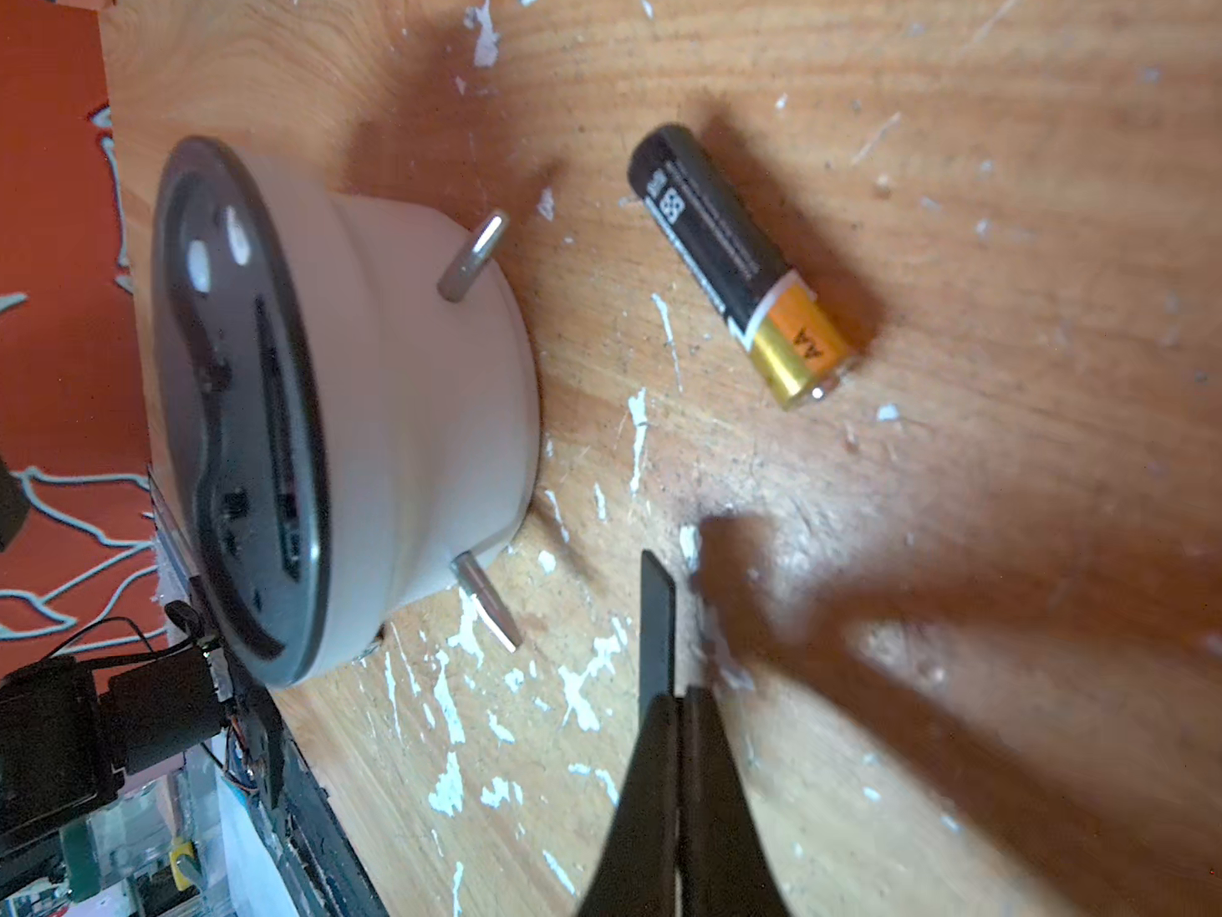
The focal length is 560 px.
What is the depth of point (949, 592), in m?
0.085
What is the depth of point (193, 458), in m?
0.151
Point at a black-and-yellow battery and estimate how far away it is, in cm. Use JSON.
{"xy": [758, 292], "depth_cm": 8.4}
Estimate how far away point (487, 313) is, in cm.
13.4
